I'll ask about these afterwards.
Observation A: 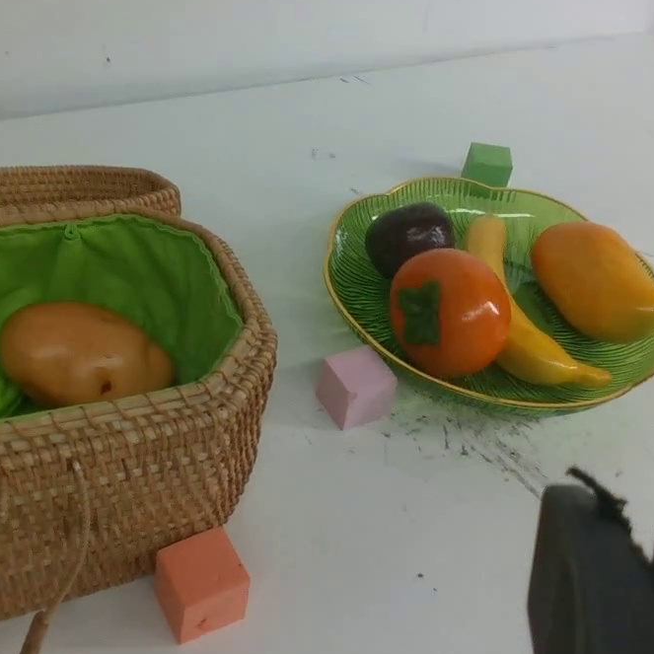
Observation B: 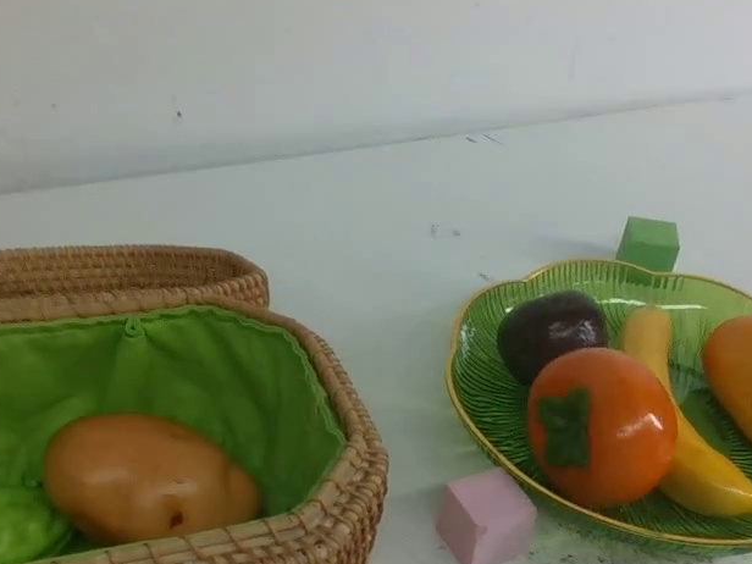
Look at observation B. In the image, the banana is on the right.
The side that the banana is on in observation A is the right.
